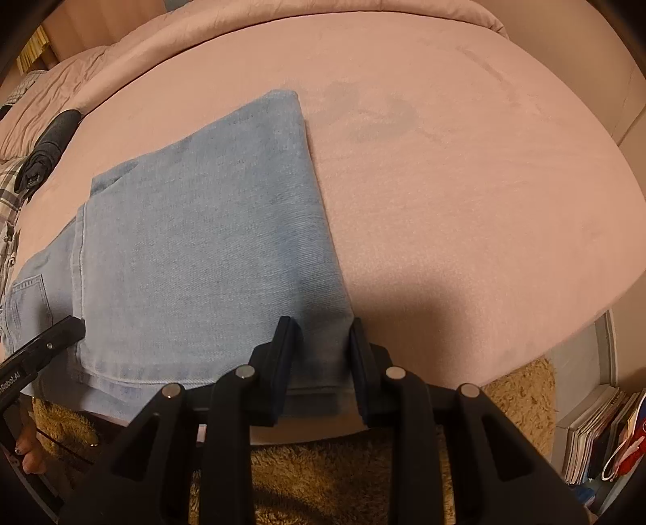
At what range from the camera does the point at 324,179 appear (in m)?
0.147

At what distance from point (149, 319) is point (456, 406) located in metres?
0.176

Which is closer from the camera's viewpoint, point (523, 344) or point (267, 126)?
point (523, 344)

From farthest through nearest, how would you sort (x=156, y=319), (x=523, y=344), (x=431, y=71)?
(x=431, y=71) > (x=156, y=319) > (x=523, y=344)

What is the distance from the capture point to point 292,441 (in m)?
0.111

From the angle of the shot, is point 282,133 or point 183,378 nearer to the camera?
point 183,378

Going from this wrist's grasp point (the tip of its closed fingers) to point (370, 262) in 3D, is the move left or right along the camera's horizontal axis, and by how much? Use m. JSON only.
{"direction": "right", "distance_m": 0.023}

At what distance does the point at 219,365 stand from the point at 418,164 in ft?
0.573

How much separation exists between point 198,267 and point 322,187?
9.0 cm

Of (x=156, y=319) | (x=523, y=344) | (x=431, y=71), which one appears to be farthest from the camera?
(x=431, y=71)

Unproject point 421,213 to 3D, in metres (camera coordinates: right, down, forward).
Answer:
(0.058, -0.030, 0.135)

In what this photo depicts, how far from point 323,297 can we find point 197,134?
6.64 inches

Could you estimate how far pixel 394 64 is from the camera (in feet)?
0.678

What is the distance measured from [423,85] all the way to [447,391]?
10.29 inches

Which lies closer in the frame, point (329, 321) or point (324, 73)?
point (329, 321)

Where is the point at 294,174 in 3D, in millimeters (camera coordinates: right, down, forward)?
(-17, -54, 141)

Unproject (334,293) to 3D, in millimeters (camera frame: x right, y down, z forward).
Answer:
(6, 14, 123)

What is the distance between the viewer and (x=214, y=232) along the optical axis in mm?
142

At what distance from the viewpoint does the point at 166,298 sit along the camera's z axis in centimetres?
13.6

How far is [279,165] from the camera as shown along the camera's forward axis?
0.474 ft

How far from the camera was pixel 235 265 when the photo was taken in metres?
0.135

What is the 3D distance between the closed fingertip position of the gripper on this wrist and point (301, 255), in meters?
0.043

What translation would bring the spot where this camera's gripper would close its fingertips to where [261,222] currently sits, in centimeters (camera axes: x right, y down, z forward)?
(-3.7, -6.1, 1.0)

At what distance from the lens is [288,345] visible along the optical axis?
0.317 feet

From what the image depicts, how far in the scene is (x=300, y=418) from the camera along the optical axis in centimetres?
11.4

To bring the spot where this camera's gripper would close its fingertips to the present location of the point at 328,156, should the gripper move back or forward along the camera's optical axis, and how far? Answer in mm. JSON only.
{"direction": "forward", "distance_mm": 25}

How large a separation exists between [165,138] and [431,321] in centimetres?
29.2
